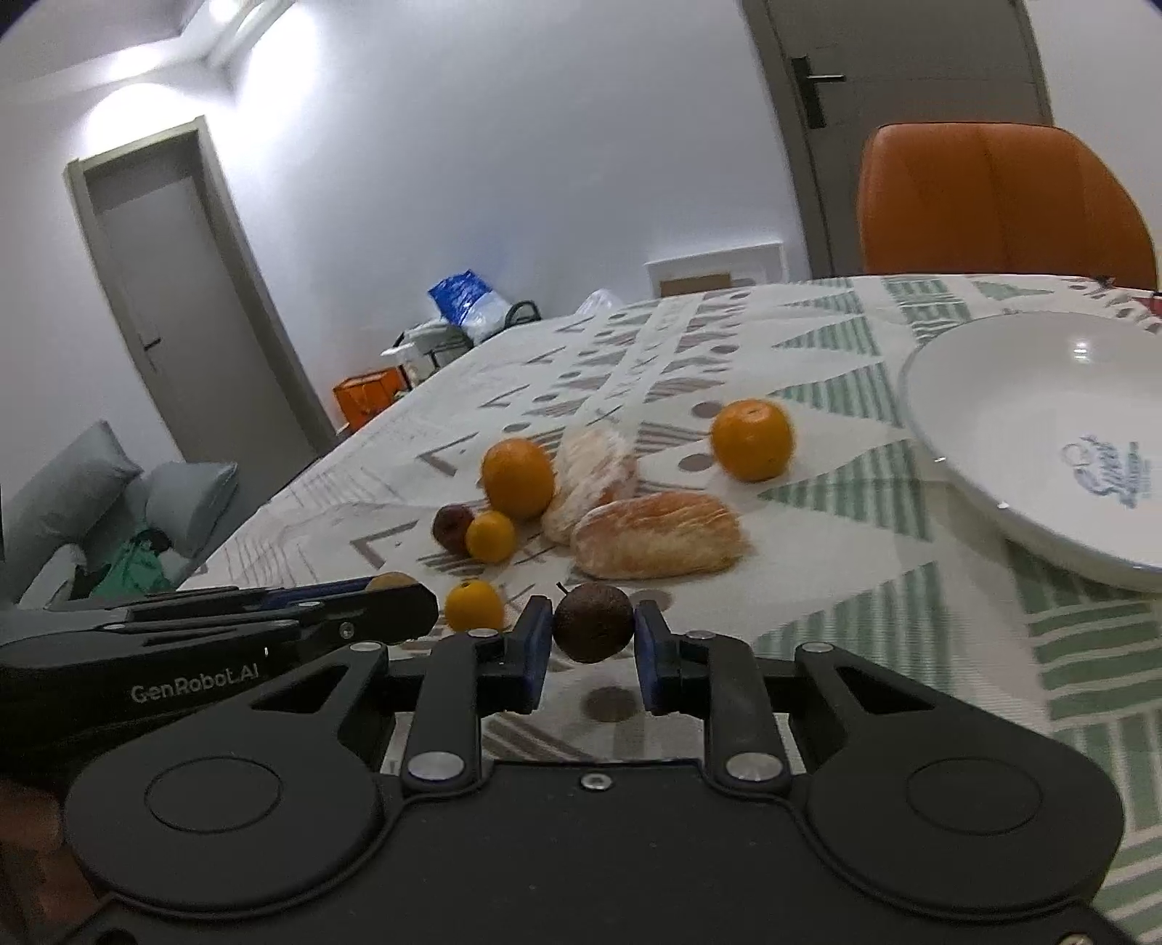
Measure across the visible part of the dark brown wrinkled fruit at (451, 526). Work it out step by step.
Physical span ~ 2.4 cm
Edges: (448, 551), (455, 504)
Apparent span = sqrt((455 - 448)**2 + (551 - 504)**2) = 48 px
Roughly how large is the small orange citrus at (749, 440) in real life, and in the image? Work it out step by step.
Physical span ~ 3.8 cm
Edges: (711, 440), (794, 440)
Apparent span = 794 - 711 = 83 px
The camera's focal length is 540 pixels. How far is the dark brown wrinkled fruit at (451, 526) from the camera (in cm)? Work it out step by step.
Distance from the camera = focal length * physical span / apparent span = 540 * 2.4 / 48 = 27.0 cm
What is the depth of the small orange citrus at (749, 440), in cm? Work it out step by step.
Distance from the camera = focal length * physical span / apparent span = 540 * 3.8 / 83 = 24.7 cm
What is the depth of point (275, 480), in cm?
244.2
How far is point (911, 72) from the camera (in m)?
1.015
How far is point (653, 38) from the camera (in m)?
1.248
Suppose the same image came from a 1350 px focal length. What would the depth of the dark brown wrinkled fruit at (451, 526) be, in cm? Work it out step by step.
Distance from the camera = focal length * physical span / apparent span = 1350 * 2.4 / 48 = 67.5 cm
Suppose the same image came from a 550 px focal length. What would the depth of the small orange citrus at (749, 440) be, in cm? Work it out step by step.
Distance from the camera = focal length * physical span / apparent span = 550 * 3.8 / 83 = 25.2 cm
